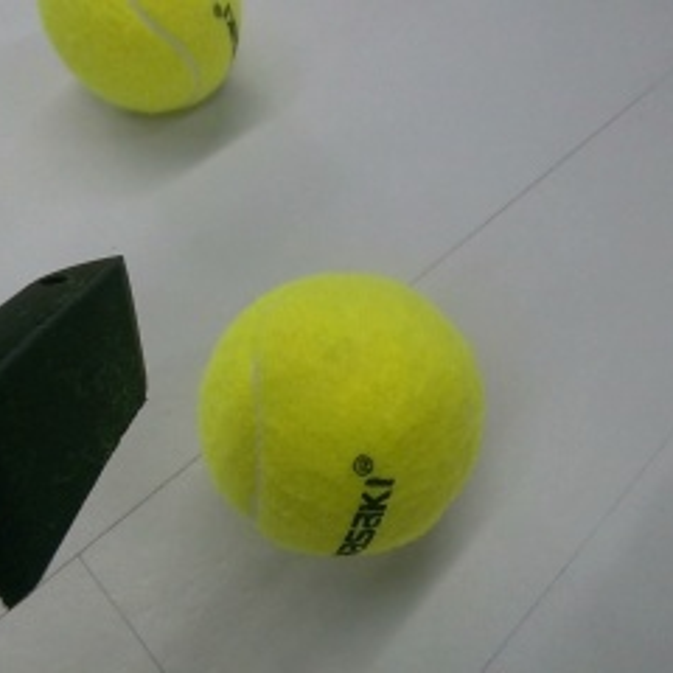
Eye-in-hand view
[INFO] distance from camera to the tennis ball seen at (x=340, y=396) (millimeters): 114
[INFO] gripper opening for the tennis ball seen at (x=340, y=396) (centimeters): 6.0
